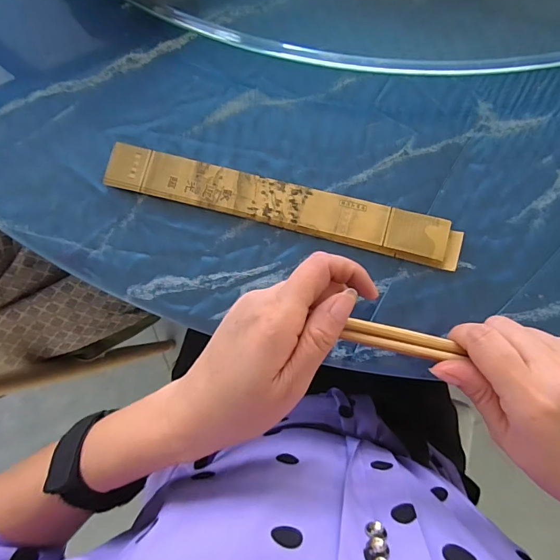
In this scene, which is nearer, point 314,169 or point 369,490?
point 369,490

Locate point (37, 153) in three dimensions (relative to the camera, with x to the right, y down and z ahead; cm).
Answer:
(-19.5, -10.3, 33.6)

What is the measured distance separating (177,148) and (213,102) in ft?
0.156

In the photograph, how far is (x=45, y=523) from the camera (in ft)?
0.959

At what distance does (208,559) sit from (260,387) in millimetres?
80

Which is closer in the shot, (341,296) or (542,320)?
(341,296)

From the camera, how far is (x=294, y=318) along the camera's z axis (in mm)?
214

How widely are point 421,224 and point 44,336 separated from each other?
0.515 metres

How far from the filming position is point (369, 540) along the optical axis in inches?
8.60

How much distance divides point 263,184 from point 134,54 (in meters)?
0.159

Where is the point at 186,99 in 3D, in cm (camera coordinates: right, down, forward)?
(-7.6, -14.7, 33.0)

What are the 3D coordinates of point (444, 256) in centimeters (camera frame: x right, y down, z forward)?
(12.2, -1.7, 29.4)

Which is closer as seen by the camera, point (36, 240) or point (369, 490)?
point (369, 490)

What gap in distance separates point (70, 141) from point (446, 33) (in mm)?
302

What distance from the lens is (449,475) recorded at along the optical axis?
449 millimetres

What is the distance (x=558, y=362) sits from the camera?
196 mm

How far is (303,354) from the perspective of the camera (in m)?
0.216

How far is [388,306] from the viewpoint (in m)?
0.304

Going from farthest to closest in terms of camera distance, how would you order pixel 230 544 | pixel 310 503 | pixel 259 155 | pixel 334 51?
pixel 259 155
pixel 334 51
pixel 310 503
pixel 230 544

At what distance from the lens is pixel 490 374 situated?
20.6cm

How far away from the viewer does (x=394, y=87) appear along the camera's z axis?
0.315 m

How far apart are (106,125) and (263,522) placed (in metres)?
0.305

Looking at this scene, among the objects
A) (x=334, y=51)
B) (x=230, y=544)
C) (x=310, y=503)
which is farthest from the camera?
(x=334, y=51)
